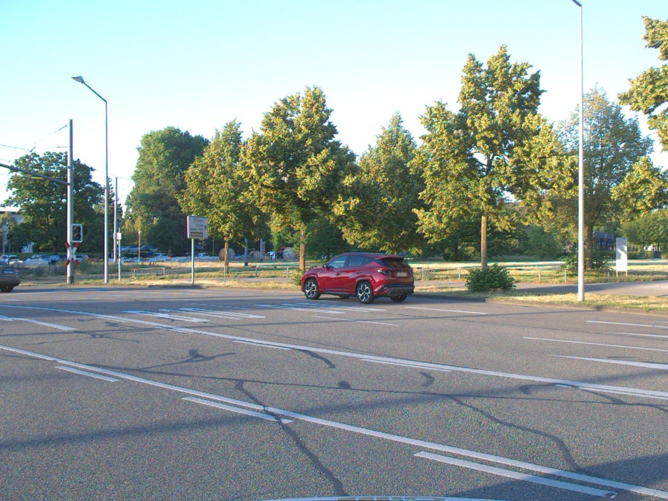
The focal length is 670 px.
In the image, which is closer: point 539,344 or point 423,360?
point 423,360

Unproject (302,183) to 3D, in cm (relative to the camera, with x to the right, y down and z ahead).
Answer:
(-145, -296, 3157)

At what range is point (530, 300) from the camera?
22.5 m

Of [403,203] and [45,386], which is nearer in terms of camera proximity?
[45,386]

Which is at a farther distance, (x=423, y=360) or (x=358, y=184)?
(x=358, y=184)

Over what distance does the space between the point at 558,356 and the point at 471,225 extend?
54.6 m

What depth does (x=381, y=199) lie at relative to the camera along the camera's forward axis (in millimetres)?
32902

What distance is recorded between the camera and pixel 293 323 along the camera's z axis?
15.4 meters

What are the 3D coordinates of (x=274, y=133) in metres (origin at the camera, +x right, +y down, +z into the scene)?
(-2.84, -5.33, 32.33)

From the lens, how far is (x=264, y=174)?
3120 centimetres

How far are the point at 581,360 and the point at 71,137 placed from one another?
3385 cm

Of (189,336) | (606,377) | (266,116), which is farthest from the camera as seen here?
(266,116)

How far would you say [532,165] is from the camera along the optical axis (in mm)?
24952

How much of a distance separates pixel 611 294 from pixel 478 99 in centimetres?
869

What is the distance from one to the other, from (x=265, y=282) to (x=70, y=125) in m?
13.4

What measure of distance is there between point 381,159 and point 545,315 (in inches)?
874

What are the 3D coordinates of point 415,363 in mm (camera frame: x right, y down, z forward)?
(1182, 1562, 9803)

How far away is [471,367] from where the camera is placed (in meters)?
9.37

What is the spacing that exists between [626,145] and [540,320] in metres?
17.1

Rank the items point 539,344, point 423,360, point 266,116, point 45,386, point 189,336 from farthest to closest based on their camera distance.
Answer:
point 266,116 > point 189,336 > point 539,344 > point 423,360 > point 45,386

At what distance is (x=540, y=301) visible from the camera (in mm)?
22291

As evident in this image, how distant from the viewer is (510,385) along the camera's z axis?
814 cm

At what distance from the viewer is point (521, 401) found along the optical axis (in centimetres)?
721
